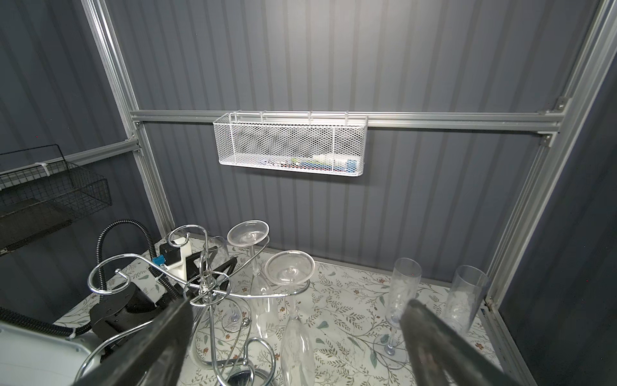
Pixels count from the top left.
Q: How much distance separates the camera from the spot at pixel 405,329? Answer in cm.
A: Approx. 9.2 centimeters.
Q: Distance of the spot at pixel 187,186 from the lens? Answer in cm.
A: Approx. 86.4 centimeters.
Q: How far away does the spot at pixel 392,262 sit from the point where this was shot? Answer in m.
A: Approx. 0.714 meters.
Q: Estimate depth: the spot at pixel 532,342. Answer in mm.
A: Approx. 491 millimeters.
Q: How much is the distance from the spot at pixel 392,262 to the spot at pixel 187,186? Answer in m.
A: Approx. 0.803 meters.
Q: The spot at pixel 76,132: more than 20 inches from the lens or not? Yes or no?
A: Yes.
